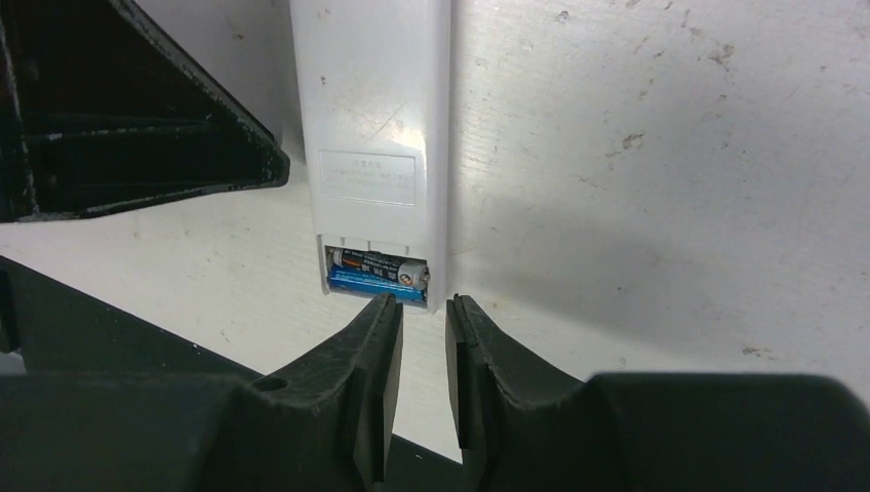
- How far is it, along the gripper's heading, from the fingertips to the batteries? Give it in mm. Leave out the unit.
= 25
- Estimate how much forward motion is left before the fingertips come level with the remote control. Give it in mm. Leave out the unit.
= 49
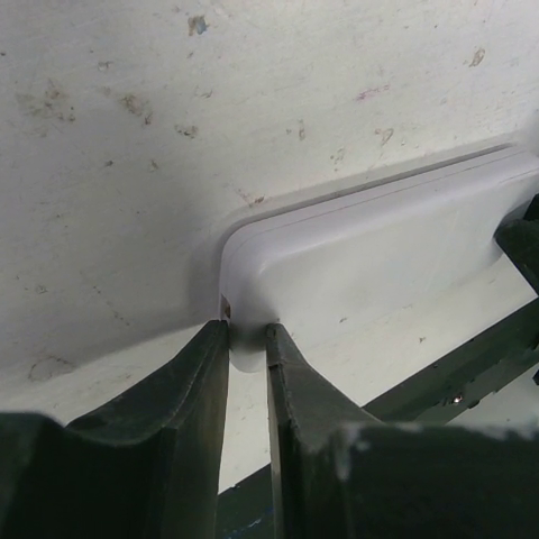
- How far is it, along the gripper's heading, from the fingertips to the remote control at (386, 240)? Give it in mm. Leave out the unit.
= 23
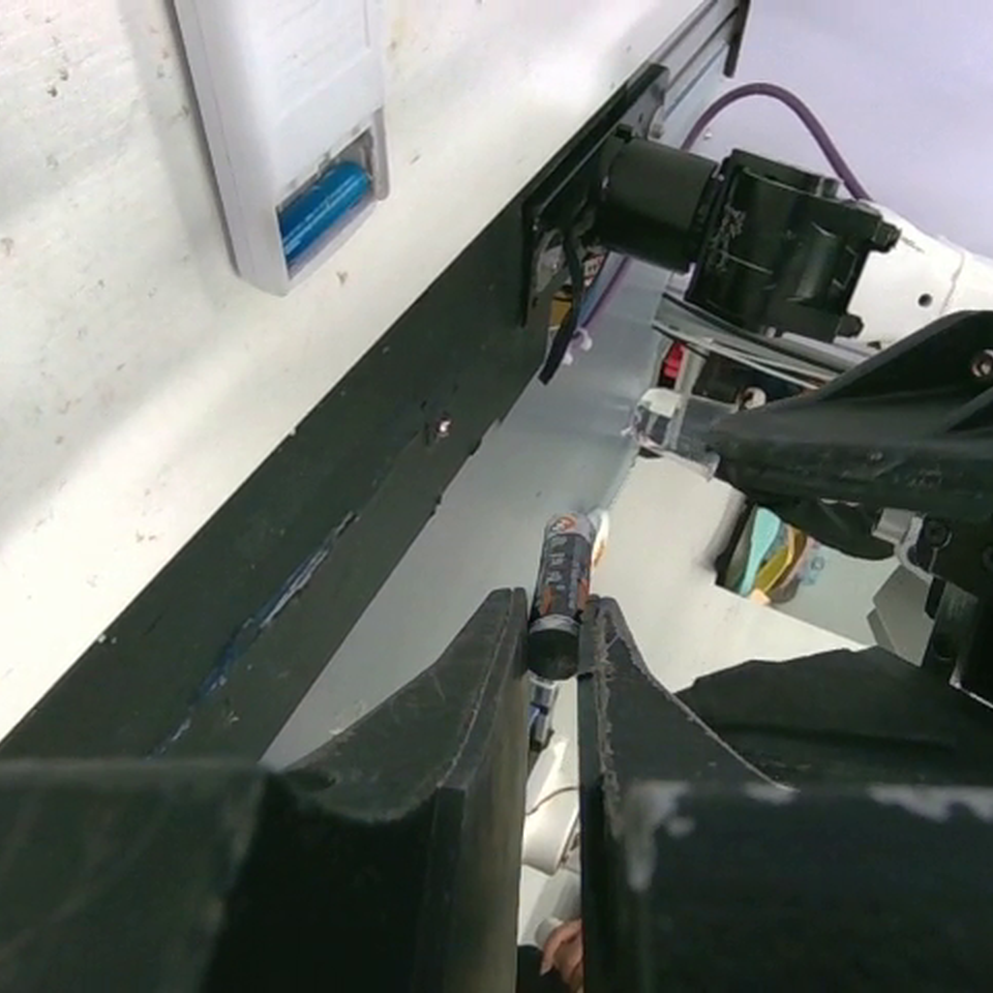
- How far is it, along the gripper's heading, from the fingertips to the blue battery at (323, 203)? Give it in mm. Leave out the unit.
= 130
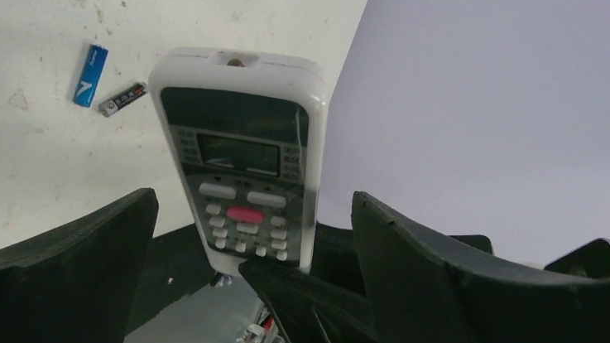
- How far is it, along the gripper's heading, from the fingertips to the dark battery at (123, 99)? Give it in mm. Leave out the unit.
= 123
